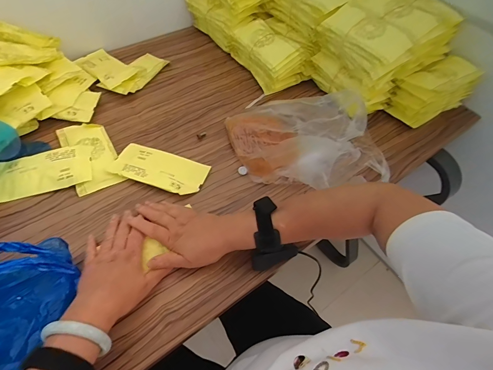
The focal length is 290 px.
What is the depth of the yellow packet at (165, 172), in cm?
54.3
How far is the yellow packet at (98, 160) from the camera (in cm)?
55.4
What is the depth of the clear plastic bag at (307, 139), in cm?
55.8
